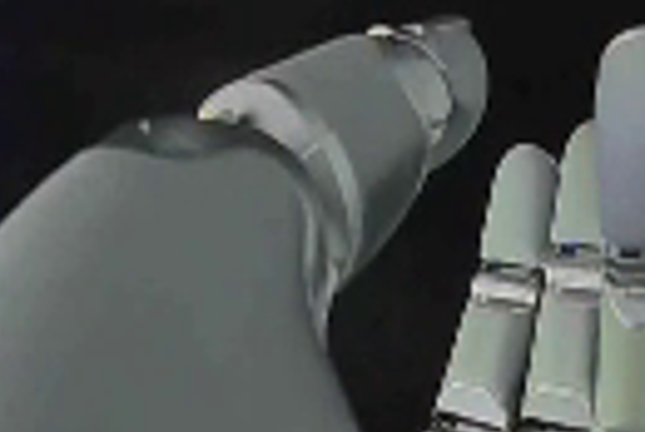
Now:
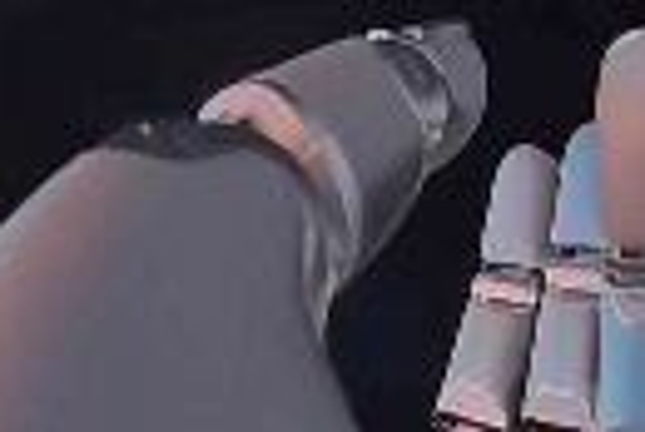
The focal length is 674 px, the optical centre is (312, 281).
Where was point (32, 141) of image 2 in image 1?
[25, 101]
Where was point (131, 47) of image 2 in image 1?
[122, 3]
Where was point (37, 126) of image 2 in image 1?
[30, 86]
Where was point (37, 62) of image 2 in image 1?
[28, 23]
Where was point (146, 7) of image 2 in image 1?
out of view
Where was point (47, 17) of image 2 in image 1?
out of view
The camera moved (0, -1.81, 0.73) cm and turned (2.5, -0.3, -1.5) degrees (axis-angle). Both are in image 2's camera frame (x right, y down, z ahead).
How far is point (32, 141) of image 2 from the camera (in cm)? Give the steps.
In image 1: (25, 101)
Lens distortion: too large to triangulate
Depth ≈ 98.2 cm
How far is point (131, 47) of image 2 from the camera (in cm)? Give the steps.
In image 1: (122, 3)
Lens distortion: too large to triangulate
Depth ≈ 96.8 cm
